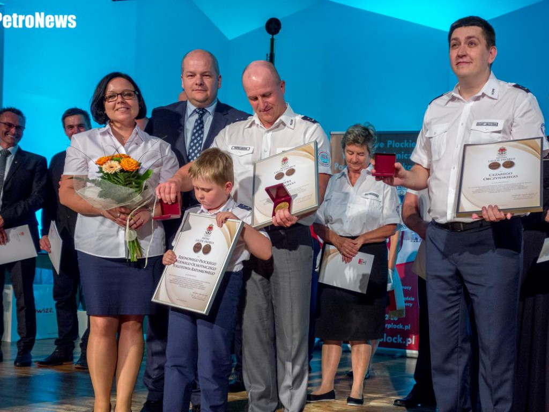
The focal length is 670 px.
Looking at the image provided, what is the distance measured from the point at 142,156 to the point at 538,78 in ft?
13.8

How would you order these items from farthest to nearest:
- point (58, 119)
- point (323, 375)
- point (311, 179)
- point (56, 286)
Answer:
point (58, 119) > point (56, 286) > point (323, 375) > point (311, 179)

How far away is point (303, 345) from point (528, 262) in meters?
1.08

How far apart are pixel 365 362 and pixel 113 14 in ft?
15.8

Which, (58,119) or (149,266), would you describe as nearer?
(149,266)

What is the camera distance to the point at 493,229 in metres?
2.64

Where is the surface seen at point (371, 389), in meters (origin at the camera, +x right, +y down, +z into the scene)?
(0.64, 1.22, 4.45)

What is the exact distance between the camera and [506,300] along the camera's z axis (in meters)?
2.64

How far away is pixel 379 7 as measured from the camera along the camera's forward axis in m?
6.71

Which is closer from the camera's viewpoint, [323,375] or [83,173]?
[83,173]

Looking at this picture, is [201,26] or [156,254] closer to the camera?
[156,254]

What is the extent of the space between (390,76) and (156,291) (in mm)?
4534

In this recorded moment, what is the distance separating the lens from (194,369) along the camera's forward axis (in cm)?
285

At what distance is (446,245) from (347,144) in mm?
1522

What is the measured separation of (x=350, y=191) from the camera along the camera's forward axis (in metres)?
4.13

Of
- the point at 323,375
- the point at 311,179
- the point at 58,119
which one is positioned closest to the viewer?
the point at 311,179

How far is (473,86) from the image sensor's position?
2764mm

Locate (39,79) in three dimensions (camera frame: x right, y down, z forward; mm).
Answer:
(-2522, -1360, 7164)

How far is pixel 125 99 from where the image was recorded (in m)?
3.12

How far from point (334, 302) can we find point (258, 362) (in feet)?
3.82

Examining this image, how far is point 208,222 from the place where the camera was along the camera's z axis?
278 cm

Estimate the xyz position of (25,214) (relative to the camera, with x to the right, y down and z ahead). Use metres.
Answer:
(-1.83, 0.06, 4.90)

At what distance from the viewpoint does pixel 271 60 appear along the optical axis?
20.6 feet
